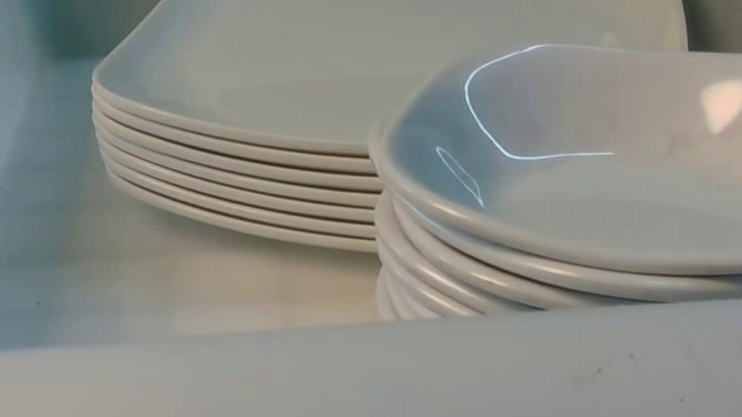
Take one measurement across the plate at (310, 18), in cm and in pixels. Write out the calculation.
True size ~ 24.0 cm
Edge pixels: (128, 37), (685, 39)
Size in pixels = sqrt((685 - 128)**2 + (39 - 37)**2) = 557 px
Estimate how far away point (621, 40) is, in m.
0.456
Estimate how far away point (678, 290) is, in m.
0.210
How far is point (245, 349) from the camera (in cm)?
14.7
